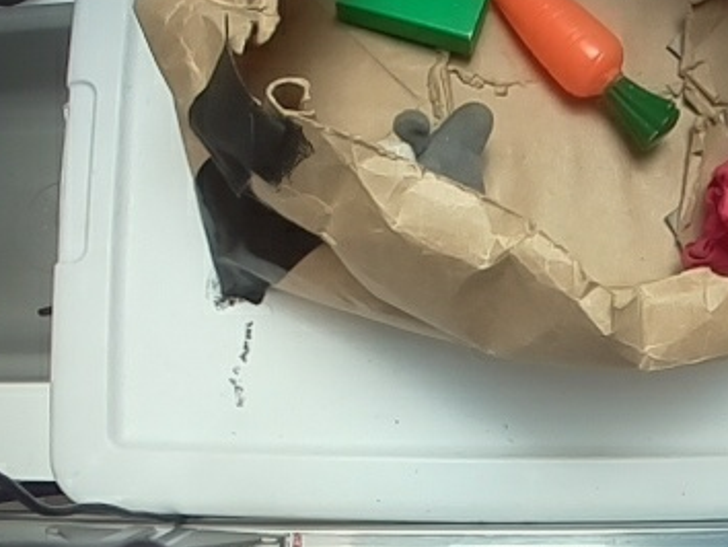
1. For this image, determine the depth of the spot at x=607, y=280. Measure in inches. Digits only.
11
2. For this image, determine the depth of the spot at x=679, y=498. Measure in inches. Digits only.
10
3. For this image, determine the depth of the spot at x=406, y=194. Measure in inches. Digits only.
7
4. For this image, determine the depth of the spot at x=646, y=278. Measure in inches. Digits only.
11
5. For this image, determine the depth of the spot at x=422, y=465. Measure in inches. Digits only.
11
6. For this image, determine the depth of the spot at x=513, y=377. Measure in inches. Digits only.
11
